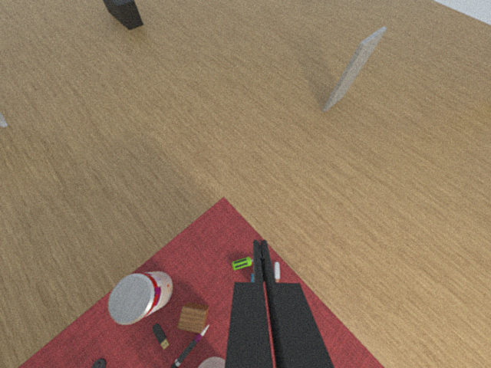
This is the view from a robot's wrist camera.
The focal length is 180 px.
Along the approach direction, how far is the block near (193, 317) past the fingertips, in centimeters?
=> about 16.4 cm
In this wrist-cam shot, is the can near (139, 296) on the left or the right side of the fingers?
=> left
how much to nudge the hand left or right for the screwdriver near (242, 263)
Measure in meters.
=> 0.024 m to the left
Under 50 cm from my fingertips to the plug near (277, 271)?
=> yes
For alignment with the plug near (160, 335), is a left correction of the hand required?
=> yes
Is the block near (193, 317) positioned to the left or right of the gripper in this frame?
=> left
